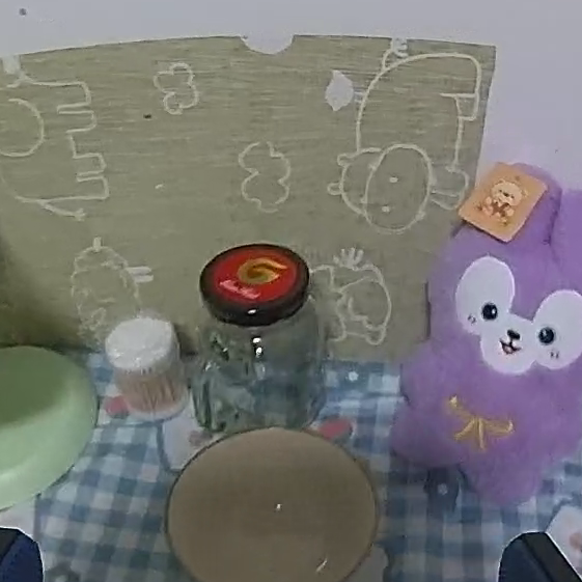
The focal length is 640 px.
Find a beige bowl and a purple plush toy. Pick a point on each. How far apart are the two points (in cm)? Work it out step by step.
Beige bowl: at (271, 517), depth: about 41.0 cm
Purple plush toy: at (530, 315), depth: about 36.9 cm
Offset in the image plane: about 20.5 cm
Depth offset = 41.0 - 36.9 = 4.1 cm
Total distance = sqrt(offset in the image plane^2 + depth offset^2) = sqrt(20.5^2 + 4.1^2) = 20.9 cm
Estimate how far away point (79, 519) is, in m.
0.45
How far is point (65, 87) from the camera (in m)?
0.40
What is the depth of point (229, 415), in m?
0.47
